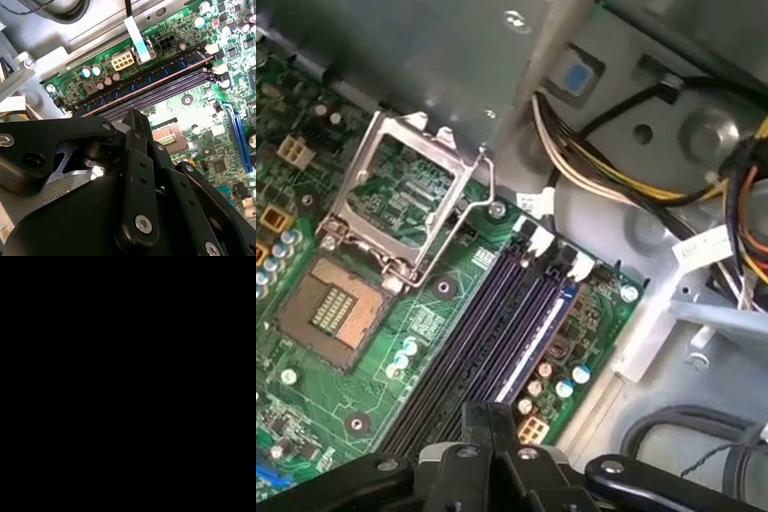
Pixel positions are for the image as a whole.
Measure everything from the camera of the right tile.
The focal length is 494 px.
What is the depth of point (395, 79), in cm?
18.9
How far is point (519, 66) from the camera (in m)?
0.12
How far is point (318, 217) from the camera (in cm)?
23.0
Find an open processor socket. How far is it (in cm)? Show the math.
Location: (343, 309)
Edges: (295, 289), (368, 336)
Span in the image = sqrt((368 - 295)**2 + (336 - 289)**2) = 87 px
True span ~ 4.0 cm
Distance = focal length * true span / span in the image = 494 * 4.0 / 87 = 22.7 cm
